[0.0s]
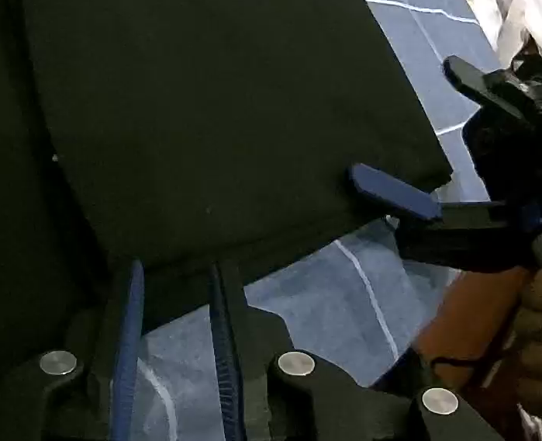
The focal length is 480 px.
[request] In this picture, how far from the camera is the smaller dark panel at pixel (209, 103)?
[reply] 20.1 centimetres
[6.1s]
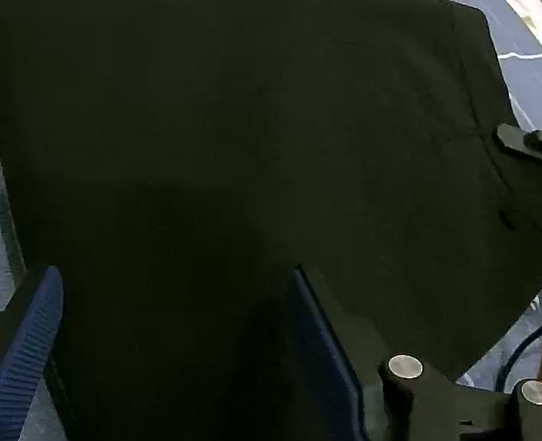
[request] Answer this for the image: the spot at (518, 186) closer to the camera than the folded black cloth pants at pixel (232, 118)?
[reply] No
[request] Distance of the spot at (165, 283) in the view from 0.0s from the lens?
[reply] 16.8 centimetres
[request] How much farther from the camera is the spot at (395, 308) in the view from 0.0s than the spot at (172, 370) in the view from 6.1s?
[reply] 12.1 centimetres
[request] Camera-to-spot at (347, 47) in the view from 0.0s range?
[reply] 28.3 centimetres
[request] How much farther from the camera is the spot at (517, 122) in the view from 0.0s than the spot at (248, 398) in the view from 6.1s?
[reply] 5.0 centimetres
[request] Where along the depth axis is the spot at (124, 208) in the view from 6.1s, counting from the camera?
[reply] 14.7 centimetres
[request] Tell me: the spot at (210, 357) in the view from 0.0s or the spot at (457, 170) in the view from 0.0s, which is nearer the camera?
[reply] The spot at (210, 357) in the view from 0.0s
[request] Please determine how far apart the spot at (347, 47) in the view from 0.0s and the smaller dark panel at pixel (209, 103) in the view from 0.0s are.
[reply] 12.6 centimetres
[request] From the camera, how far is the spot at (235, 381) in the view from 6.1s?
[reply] 13.7 centimetres
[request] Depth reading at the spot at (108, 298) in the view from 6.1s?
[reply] 13.5 centimetres
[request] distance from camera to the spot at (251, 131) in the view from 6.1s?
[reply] 17.7 centimetres
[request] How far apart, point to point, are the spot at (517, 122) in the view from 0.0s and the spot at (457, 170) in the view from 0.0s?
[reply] 18.5 centimetres
